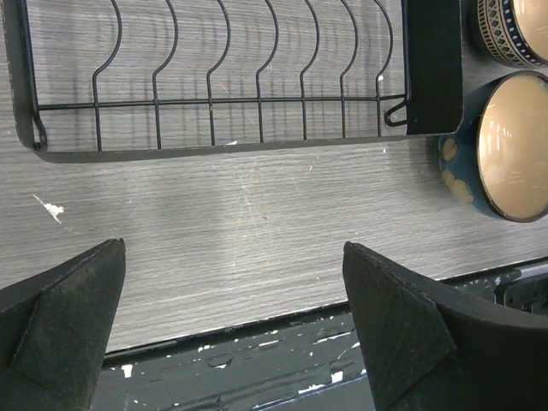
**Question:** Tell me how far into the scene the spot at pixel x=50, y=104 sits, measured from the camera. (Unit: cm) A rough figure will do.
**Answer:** 22 centimeters

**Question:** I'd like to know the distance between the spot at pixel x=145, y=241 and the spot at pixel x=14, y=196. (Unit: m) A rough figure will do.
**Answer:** 0.08 meters

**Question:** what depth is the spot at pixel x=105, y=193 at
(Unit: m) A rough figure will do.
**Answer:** 0.23 meters

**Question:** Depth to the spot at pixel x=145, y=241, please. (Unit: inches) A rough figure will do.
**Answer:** 10 inches

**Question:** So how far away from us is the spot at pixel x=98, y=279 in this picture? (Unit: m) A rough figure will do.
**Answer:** 0.12 meters

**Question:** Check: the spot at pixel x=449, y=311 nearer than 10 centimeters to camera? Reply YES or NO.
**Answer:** YES

